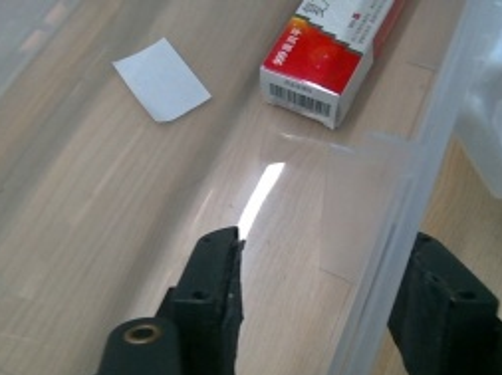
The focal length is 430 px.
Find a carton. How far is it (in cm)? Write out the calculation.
Location: (322, 54)
Edges: (287, 27), (370, 68)
Span in pixels = sqrt((370 - 287)**2 + (68 - 27)**2) = 93 px
Real span ~ 4.4 cm
Distance = focal length * real span / span in pixels = 430 * 4.4 / 93 = 20.3 cm
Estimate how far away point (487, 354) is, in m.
0.077
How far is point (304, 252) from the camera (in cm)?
19.0
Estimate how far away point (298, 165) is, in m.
0.206
